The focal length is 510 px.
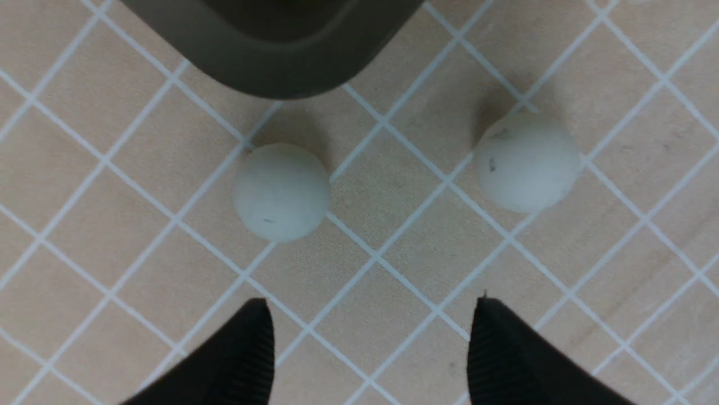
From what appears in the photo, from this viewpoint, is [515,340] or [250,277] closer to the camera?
[515,340]

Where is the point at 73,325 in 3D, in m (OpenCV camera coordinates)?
(-0.131, 0.053, 0.231)

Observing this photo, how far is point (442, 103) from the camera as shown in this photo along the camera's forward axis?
22.0 cm

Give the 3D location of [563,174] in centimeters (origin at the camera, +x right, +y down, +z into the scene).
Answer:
(7.6, -1.3, 19.1)

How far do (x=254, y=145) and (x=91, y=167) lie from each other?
2.78 inches

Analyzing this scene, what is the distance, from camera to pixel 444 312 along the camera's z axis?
0.23 meters

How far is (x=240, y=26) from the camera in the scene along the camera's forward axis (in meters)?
0.13

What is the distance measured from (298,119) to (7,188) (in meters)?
0.13

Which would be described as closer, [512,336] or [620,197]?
[512,336]

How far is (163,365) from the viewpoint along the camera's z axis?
23.5 cm

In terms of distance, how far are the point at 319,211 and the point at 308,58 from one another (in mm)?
78

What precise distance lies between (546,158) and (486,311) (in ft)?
0.33

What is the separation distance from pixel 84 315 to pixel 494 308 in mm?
198

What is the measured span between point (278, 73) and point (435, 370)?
0.541 feet

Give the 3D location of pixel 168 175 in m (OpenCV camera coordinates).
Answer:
(-0.084, -0.014, 0.221)

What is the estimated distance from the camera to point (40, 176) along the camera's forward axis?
8.66 inches

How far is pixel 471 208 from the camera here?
0.23 meters

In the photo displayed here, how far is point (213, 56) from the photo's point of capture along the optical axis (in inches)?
5.16

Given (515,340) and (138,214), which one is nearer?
(515,340)

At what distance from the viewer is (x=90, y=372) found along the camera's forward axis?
0.23 m

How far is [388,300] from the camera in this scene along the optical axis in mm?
234
